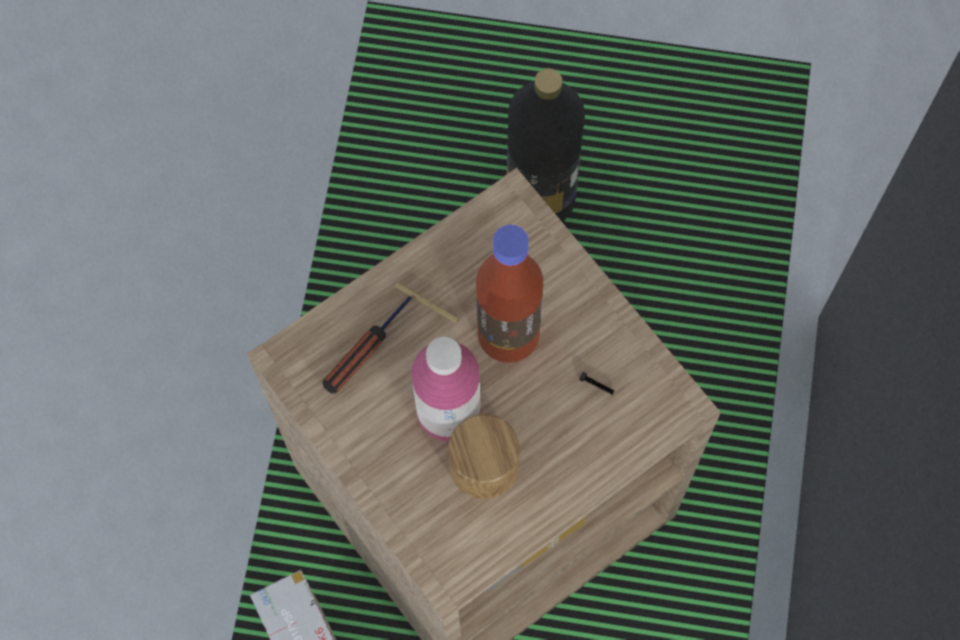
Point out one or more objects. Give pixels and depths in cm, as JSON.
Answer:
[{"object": "cylinder", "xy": [484, 456], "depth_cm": 151.2}]

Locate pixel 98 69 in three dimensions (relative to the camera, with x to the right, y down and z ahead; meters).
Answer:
(-0.738, -0.485, 3.246)

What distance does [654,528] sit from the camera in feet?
6.464

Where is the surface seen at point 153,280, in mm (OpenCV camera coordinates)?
(-602, -73, 3095)

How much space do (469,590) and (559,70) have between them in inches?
34.78

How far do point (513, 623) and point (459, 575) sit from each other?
0.415 m

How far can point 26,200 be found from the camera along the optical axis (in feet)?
10.342

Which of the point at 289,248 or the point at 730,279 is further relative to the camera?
the point at 289,248

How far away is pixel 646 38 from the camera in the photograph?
3.259m

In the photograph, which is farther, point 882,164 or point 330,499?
point 882,164

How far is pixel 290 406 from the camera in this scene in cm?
159.5

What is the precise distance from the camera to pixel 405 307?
5.344 feet

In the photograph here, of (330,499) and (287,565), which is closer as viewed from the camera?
(330,499)

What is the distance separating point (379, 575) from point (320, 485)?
5.47 inches

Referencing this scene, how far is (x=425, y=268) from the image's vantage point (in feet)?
5.389

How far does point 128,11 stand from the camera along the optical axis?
10.790ft

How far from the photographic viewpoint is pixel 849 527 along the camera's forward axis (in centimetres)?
240.2

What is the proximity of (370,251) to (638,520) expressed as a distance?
477mm
